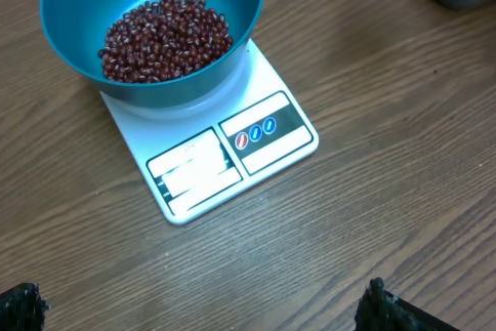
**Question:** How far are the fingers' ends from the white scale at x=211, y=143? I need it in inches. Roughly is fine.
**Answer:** 8

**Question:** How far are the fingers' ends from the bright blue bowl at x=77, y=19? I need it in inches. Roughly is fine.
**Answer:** 11

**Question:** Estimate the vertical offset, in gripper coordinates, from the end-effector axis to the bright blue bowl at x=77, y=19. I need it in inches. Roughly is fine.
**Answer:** up by 3

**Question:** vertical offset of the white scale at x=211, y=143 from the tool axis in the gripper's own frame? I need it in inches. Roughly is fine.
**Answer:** down by 1

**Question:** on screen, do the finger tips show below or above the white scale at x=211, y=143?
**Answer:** below

